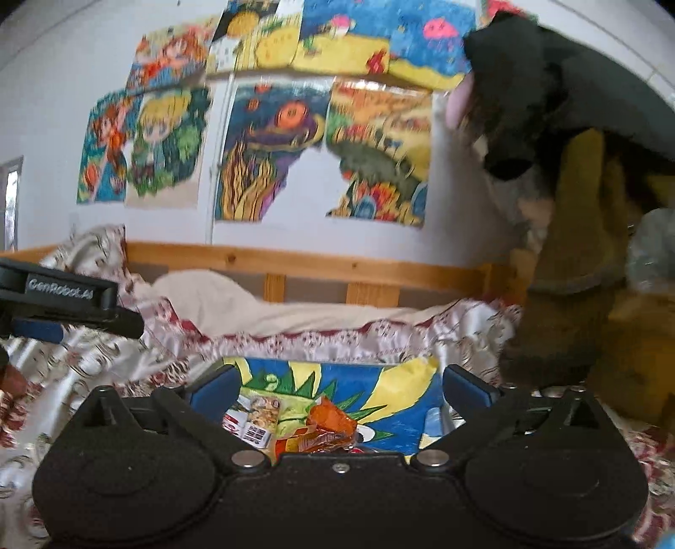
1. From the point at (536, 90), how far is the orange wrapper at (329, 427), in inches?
Best guess: 20.4 in.
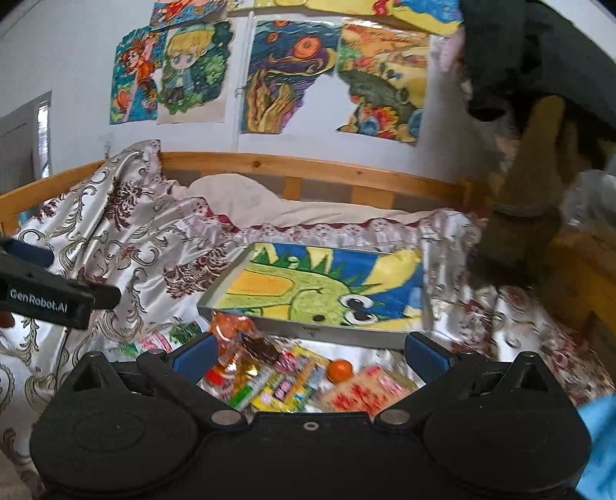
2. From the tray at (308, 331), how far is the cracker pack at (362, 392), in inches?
Best guess: 4.6 in.
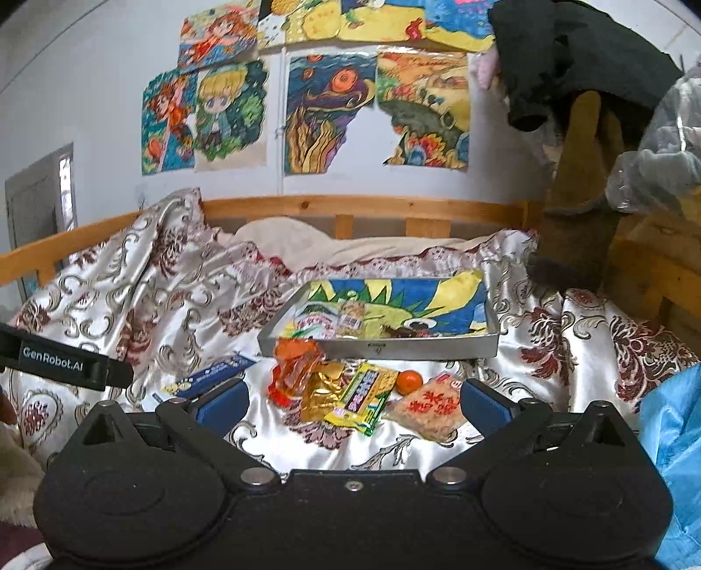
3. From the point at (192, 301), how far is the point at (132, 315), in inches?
Best guess: 4.6 in.
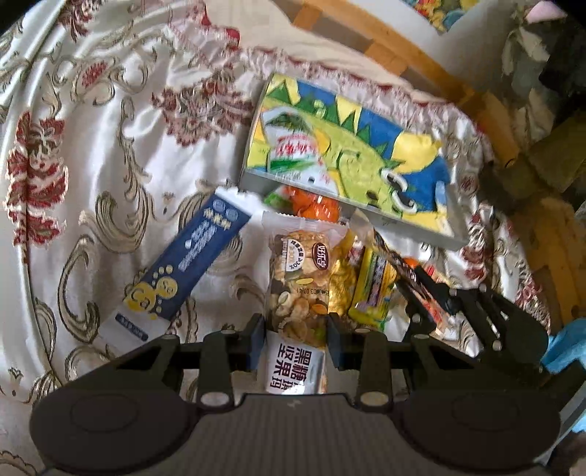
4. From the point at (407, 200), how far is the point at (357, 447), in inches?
Best guess: 16.3 in.
